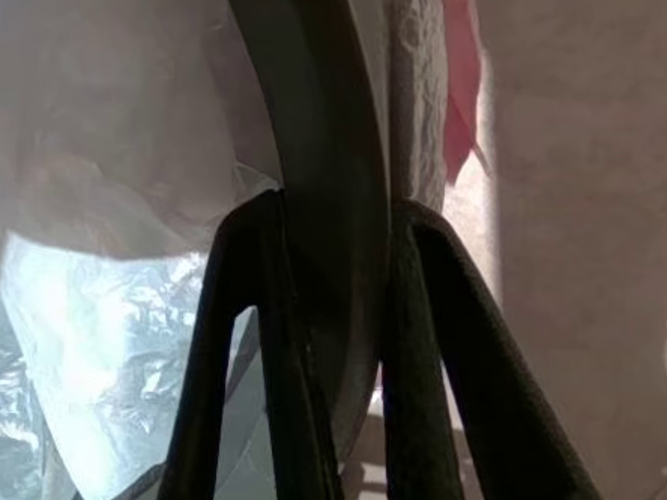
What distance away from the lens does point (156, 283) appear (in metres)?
0.16

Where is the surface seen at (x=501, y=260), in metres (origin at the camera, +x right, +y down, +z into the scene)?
(0.085, 0.006, 0.512)

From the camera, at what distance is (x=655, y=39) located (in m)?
0.42

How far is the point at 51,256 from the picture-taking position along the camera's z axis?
16.5 cm

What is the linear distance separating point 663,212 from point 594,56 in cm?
10.0

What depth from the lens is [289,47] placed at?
0.10 meters

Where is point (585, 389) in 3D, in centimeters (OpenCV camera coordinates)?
(14.5, 8.2, 58.1)

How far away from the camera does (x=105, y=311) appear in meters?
0.16

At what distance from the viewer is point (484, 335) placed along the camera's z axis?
4.29 inches

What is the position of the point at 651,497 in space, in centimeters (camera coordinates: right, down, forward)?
(20.5, 16.2, 65.1)

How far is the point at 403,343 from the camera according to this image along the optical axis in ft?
0.35

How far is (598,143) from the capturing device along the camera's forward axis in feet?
1.51

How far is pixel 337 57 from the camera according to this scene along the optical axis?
10.5cm
